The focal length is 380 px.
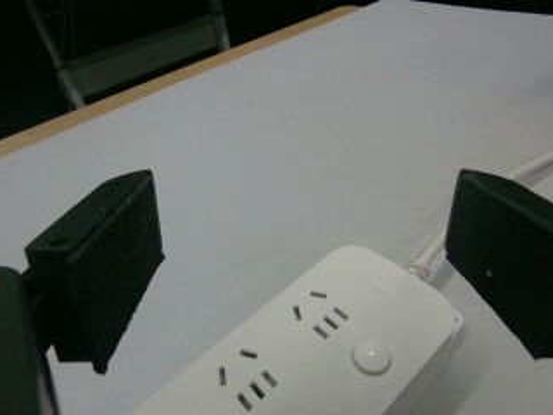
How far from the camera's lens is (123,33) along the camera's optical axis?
189.7cm

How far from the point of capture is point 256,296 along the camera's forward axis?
0.711 ft

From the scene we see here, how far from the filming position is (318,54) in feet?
1.669

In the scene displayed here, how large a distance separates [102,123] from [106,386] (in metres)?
0.326

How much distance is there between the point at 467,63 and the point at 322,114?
0.196m

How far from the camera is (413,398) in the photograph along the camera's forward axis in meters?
0.150

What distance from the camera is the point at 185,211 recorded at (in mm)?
284

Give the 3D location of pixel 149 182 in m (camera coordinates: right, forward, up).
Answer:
(-0.032, 0.095, 0.006)

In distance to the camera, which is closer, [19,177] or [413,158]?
[413,158]

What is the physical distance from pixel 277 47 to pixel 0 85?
67.63 inches

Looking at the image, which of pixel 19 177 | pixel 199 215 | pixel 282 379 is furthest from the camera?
pixel 19 177

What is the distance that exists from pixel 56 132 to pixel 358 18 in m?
0.494

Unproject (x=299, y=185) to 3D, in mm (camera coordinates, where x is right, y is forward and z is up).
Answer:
(18, 290, 17)

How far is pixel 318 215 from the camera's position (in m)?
0.262

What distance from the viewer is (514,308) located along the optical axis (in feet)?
0.272

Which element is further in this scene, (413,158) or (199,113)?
(199,113)

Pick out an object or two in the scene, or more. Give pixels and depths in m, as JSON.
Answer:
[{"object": "round button", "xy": [372, 357], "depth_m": 0.148}]

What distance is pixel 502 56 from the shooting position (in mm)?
431
